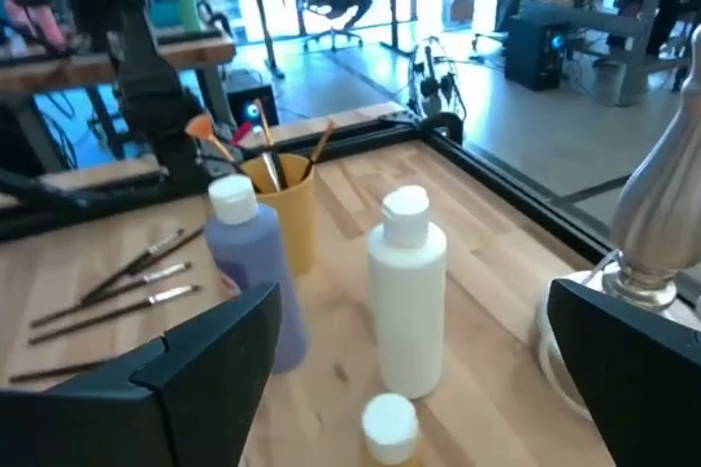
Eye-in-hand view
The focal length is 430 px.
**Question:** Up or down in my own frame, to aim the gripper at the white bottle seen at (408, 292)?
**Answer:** down

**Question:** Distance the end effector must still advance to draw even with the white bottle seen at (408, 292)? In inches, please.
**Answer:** 5.1 in

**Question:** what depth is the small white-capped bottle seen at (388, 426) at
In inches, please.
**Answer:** 7.9 in

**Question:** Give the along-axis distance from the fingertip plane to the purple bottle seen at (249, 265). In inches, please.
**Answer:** 6.2 in

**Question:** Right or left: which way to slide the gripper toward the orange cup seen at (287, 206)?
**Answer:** left

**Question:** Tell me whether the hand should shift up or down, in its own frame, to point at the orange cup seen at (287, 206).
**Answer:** down

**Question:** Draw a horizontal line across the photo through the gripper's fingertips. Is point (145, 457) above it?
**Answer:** no

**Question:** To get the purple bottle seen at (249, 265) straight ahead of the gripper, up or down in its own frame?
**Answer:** down

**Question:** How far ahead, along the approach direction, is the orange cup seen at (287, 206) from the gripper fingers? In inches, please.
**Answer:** 10.7 in

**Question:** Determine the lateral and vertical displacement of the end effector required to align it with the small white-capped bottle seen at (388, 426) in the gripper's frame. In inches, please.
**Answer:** left: 0.4 in, down: 4.0 in

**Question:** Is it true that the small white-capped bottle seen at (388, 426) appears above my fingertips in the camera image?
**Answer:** no

